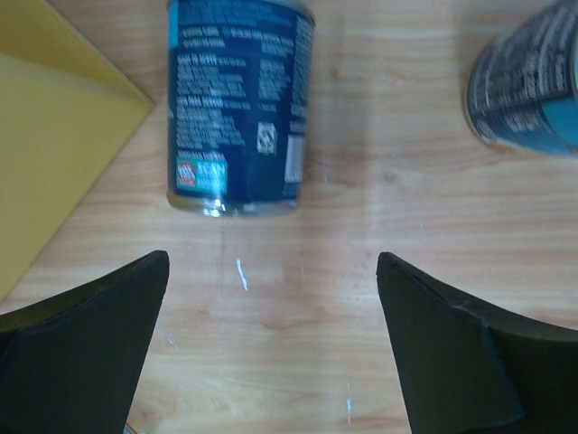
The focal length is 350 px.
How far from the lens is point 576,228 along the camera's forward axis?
0.248 m

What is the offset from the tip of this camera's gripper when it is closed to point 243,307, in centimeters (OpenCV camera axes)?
(-2.9, 5.6, 13.8)

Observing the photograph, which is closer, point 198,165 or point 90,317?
point 90,317

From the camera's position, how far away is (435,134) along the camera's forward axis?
0.246 metres

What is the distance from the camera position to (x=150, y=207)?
0.914 feet

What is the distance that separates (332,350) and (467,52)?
0.240 meters

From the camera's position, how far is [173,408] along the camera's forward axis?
31.3cm

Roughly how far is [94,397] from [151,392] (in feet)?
0.829

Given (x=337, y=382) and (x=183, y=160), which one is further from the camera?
(x=337, y=382)

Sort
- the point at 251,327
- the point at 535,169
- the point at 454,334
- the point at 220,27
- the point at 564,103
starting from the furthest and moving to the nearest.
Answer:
the point at 251,327 > the point at 535,169 > the point at 220,27 > the point at 564,103 > the point at 454,334

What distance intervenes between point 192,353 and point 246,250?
106mm

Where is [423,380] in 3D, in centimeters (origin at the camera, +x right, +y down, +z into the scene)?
(3.9, 4.7, 10.0)

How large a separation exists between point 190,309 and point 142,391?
0.096m

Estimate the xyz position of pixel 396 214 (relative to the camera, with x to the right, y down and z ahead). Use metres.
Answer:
(0.082, 0.000, 0.260)

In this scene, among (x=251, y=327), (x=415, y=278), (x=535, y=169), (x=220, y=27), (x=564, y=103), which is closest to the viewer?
(x=415, y=278)

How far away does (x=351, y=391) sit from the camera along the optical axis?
0.954ft

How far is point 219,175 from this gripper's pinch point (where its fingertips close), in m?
0.059

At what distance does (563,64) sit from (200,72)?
15.9 centimetres

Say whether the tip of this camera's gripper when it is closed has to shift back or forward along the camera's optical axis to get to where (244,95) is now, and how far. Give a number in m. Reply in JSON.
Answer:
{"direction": "forward", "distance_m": 0.026}

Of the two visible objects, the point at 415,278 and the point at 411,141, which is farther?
the point at 411,141

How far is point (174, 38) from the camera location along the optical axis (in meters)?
0.181

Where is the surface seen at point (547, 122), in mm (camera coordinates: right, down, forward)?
(121, -43, 161)

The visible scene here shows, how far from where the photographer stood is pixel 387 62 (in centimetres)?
24.0

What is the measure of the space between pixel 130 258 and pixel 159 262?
16.7 cm

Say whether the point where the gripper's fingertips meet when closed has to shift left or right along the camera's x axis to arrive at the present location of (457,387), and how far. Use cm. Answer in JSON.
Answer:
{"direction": "right", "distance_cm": 4.6}

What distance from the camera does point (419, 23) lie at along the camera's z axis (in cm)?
23.4

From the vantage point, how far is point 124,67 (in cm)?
25.9
